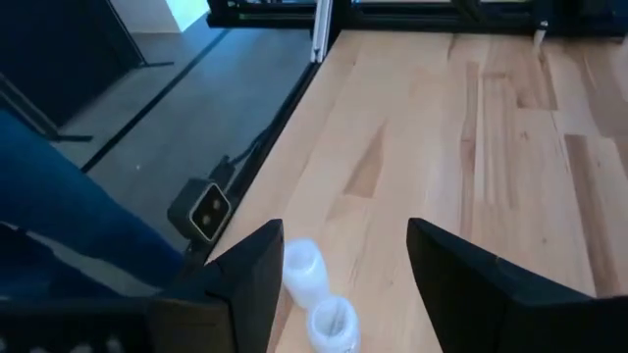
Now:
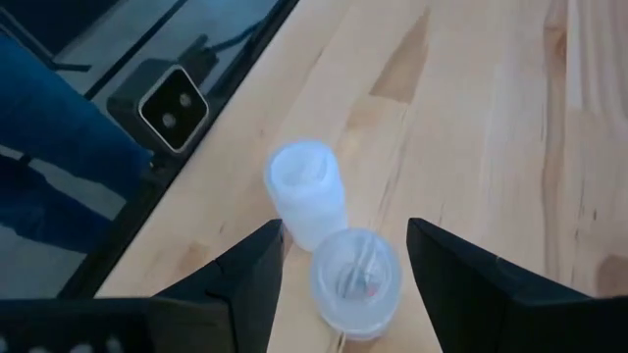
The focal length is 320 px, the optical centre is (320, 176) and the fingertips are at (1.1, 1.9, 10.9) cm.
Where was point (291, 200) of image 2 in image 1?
[293, 277]
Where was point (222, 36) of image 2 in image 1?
[237, 151]
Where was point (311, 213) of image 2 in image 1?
[306, 285]
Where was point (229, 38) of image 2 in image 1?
[242, 151]
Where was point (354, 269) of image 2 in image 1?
[335, 320]
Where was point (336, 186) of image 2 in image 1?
[320, 266]
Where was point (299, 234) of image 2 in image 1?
[298, 299]
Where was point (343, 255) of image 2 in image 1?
[327, 311]
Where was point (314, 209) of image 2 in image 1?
[308, 283]
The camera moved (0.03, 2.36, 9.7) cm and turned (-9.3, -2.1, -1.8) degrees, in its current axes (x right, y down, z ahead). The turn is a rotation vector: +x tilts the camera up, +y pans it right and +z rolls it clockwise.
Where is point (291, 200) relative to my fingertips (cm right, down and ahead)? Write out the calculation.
Same point in image 1: (293, 277)
Lens distortion: small, but the point shifts too little to triangulate reliably
Depth: about 12.9 cm
Right of the camera = (x - centre x) * depth / focal length = (291 - 320) * 12.9 / 320 = -1.2 cm
Down from the camera = (y - centre y) * depth / focal length = (200 - 176) * 12.9 / 320 = 1.0 cm
From the fingertips = (right, down, depth) - fingertips = (-1.2, 1.0, 12.9) - (1.1, 1.9, 10.9) = (-2.3, -0.9, 2.0) cm
Would closing now pinch that exact spot? no
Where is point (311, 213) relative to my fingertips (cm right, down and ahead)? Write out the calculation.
Same point in image 1: (306, 285)
Lens distortion: small, but the point shifts too little to triangulate reliably
Depth: about 13.4 cm
Right of the camera = (x - centre x) * depth / focal length = (311 - 320) * 13.4 / 320 = -0.4 cm
Down from the camera = (y - centre y) * depth / focal length = (213 - 176) * 13.4 / 320 = 1.5 cm
From the fingertips = (right, down, depth) - fingertips = (-0.4, 1.5, 13.4) - (1.1, 1.9, 10.9) = (-1.5, -0.4, 2.5) cm
Would closing now pinch that exact spot? no
